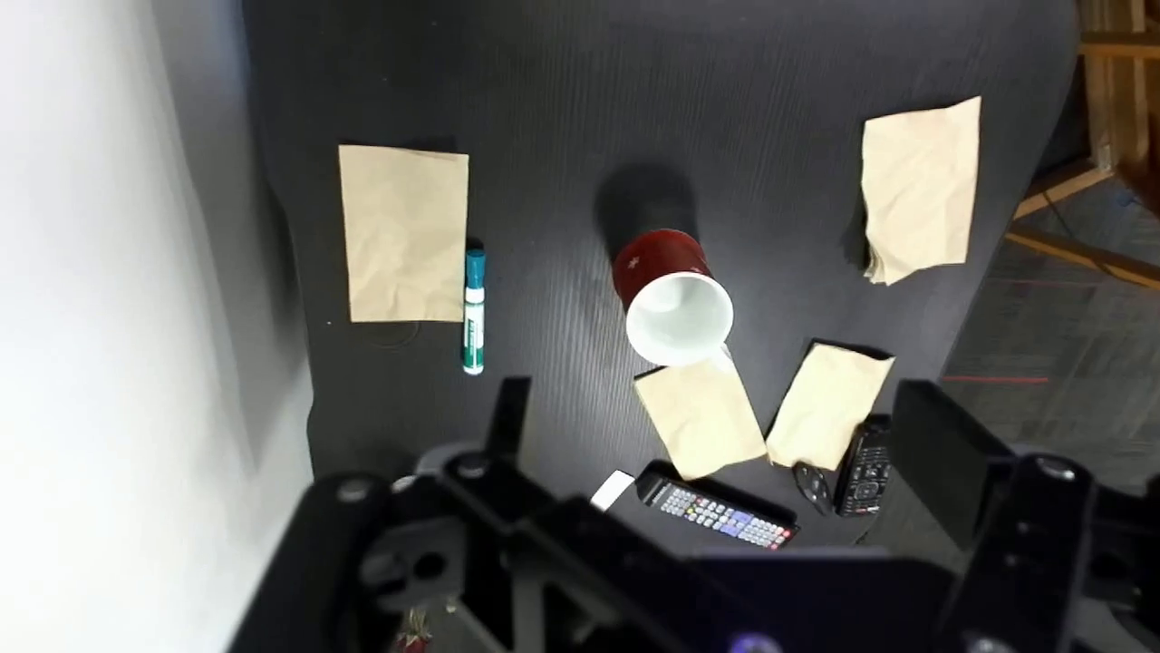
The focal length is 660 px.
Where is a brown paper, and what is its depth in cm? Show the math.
Position in the image: (404, 184)
Endpoints: (403, 149), (403, 320)
Size in pixels = 320 - 149 = 171 px
True size ≈ 16.4 cm
Distance from the camera = focal length × true size / size in pixels = 660 × 16.4 / 171 = 63.3 cm
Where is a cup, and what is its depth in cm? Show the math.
Position in the image: (678, 305)
Endpoints: (656, 229), (691, 363)
Size in pixels = √((691 - 656)² + (363 - 229)²) = 138 px
True size ≈ 12.8 cm
Distance from the camera = focal length × true size / size in pixels = 660 × 12.8 / 138 = 61.2 cm
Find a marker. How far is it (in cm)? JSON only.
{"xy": [473, 288], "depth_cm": 62.1}
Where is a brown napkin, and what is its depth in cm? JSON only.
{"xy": [827, 404], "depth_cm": 75.9}
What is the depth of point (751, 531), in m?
0.842
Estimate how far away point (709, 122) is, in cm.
58.0
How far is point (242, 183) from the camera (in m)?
0.759
